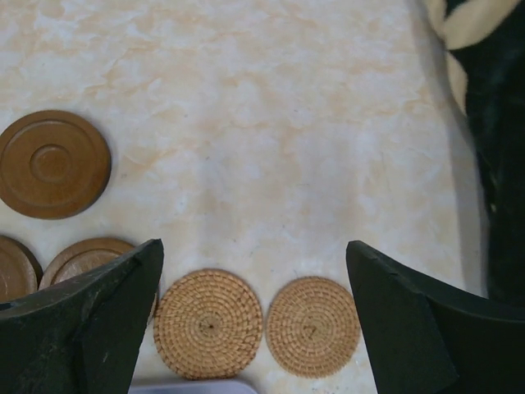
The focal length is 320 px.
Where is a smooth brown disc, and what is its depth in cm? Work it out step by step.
Position in the image: (55, 156)
Endpoints: (55, 111), (55, 218)
Span in the image = 218 - 111 = 107 px
True span ≈ 10.7 cm
Distance = focal length · true span / span in the image = 320 · 10.7 / 107 = 32.0 cm
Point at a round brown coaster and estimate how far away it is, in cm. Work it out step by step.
Position in the image: (208, 316)
Endpoints: (208, 269), (208, 378)
Span in the image = 378 - 269 = 109 px
True span ≈ 10.5 cm
Distance = focal length · true span / span in the image = 320 · 10.5 / 109 = 30.8 cm
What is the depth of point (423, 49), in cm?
37.7
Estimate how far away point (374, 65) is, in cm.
36.9
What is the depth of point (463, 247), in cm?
35.4
